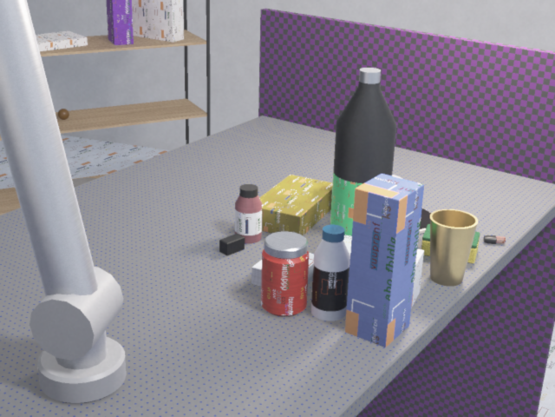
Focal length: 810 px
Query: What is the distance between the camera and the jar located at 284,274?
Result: Around 110cm.
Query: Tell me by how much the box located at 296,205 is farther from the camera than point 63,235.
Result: Around 50cm.
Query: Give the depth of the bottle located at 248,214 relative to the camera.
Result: Around 132cm.
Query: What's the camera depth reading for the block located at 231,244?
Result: Around 129cm.
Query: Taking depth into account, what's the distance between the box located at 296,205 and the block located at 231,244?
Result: Around 15cm.
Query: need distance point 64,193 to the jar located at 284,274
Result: Around 34cm.
